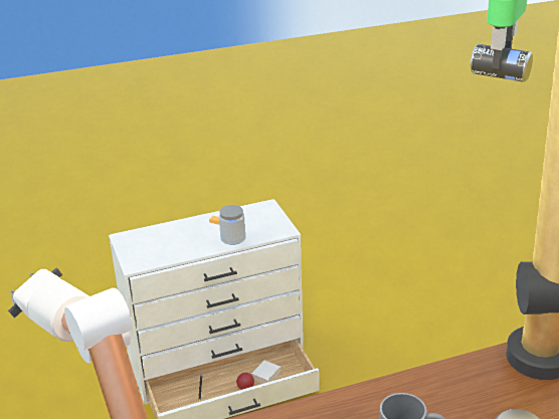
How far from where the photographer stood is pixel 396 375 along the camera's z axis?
1.546 m

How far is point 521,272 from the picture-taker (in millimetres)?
1492

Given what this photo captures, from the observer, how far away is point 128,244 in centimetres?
272.4

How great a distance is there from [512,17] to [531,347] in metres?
0.675

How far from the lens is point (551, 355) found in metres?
1.521

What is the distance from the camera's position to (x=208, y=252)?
2.668 meters

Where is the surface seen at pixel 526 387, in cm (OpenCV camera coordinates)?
(44.2, 31.9, 150.7)

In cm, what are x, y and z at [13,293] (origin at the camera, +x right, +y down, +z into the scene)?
(-40.9, 13.0, 131.5)

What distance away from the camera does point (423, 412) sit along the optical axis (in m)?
1.360

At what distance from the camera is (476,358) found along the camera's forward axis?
62.13 inches

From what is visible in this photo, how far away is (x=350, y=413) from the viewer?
57.79 inches

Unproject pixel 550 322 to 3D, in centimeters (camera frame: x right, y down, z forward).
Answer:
(47.7, 19.8, 148.0)

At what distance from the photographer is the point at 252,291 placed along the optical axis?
9.085ft
